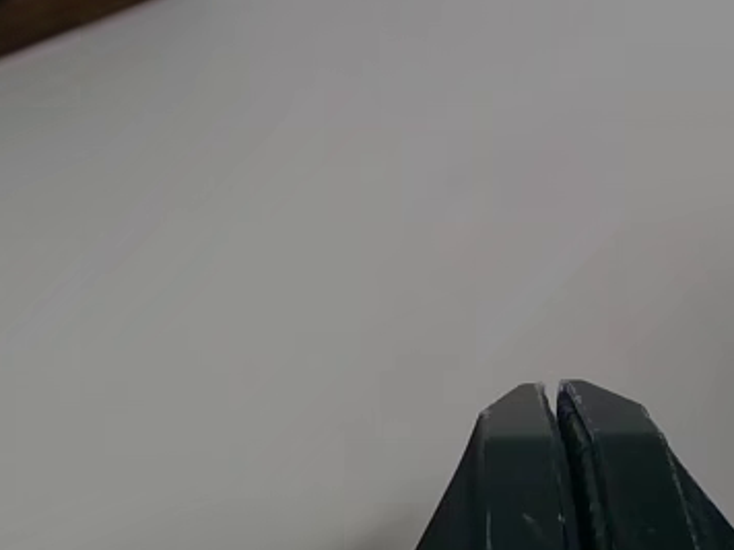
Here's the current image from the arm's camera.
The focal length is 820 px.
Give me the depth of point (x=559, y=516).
6.5 centimetres.

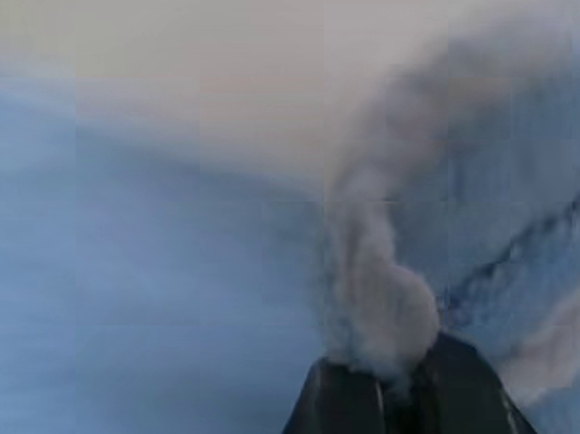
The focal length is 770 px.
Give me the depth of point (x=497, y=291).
10.5 centimetres.

